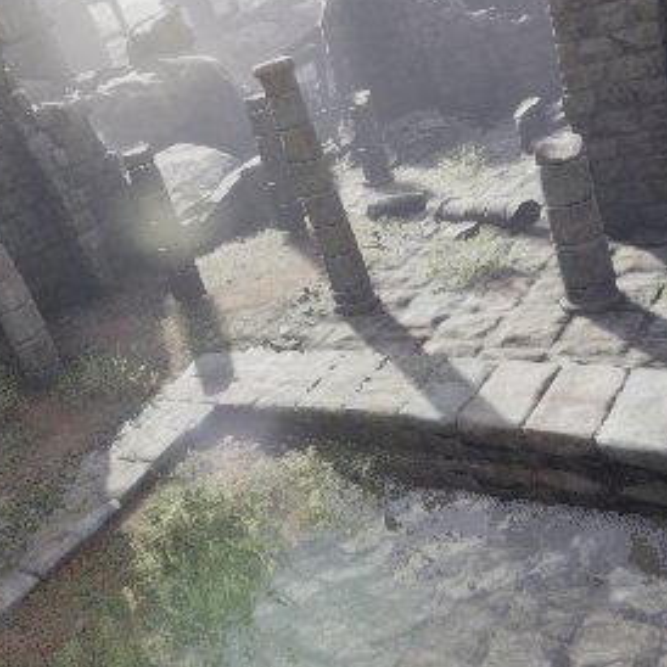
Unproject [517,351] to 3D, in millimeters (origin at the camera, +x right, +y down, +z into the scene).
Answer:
(2122, 204, 9927)

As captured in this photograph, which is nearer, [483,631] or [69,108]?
[483,631]

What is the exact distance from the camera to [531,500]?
7.85m

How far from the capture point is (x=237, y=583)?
776cm

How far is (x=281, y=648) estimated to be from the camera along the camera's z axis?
22.7 feet

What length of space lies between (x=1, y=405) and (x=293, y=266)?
6199 millimetres

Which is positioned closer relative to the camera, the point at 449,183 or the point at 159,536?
the point at 159,536

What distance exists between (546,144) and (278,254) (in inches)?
281

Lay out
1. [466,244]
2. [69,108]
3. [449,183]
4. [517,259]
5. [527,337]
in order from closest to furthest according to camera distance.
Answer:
[527,337], [517,259], [466,244], [69,108], [449,183]

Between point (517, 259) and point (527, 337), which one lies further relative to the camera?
point (517, 259)

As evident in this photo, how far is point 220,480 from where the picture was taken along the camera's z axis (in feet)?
27.1

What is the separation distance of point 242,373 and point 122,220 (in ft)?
23.0

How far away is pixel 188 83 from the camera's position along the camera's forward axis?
2669 centimetres

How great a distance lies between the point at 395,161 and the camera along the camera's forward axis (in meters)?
20.6

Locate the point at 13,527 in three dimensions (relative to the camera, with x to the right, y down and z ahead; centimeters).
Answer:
(-383, 231, 884)

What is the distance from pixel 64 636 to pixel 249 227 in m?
13.2

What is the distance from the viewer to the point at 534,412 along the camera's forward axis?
8.07 meters

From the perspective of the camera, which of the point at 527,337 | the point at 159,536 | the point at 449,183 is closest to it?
the point at 159,536

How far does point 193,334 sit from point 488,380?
17.3 ft

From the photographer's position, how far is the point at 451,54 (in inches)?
893

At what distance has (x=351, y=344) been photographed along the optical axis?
11362 mm

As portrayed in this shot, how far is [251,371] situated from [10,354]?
476 cm

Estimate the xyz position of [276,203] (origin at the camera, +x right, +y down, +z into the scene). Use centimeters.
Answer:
(-130, -280, 1662)
